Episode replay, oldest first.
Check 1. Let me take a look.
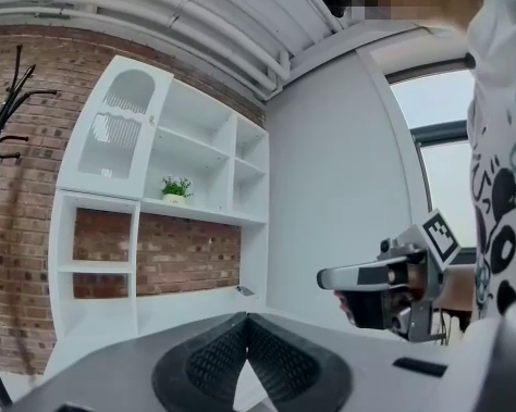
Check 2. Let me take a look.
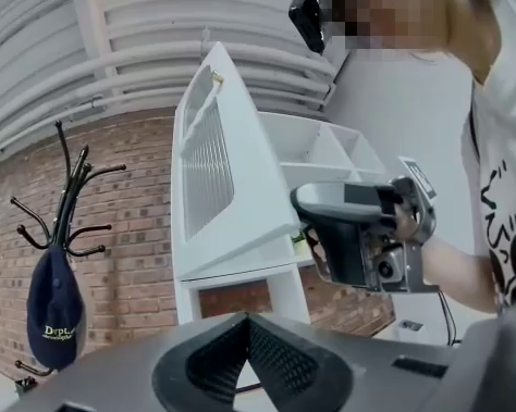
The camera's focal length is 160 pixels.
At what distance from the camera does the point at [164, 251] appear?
I'd estimate 0.610 m.
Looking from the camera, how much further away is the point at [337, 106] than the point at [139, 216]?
Depth difference is 0.779 m.
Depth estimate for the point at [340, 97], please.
About 1.377 m.
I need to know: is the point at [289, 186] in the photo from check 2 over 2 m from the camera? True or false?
False
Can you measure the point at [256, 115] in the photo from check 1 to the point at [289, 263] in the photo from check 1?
Looks like 1.467 m.
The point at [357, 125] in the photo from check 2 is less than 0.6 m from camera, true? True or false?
False
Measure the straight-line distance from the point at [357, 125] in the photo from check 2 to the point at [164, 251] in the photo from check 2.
Close to 1.649 m.
